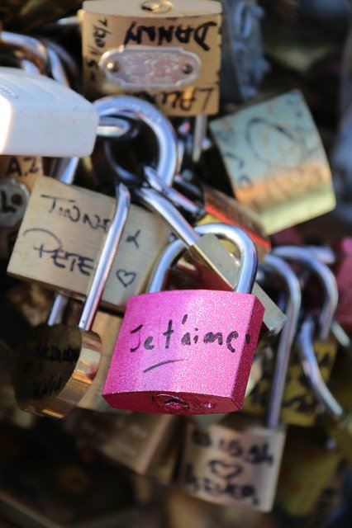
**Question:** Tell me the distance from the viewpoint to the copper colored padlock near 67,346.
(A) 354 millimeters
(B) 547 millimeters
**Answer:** A

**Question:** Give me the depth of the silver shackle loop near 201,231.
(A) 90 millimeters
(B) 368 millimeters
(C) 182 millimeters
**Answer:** B

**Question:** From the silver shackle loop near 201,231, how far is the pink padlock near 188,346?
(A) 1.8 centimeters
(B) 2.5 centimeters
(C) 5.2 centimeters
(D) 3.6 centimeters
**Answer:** C

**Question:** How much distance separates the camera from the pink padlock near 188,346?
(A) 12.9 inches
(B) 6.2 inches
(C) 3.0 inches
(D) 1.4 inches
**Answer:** A

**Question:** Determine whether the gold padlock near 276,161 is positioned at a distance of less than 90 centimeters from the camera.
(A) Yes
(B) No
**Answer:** A

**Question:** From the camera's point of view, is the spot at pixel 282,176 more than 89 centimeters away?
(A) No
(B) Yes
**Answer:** A

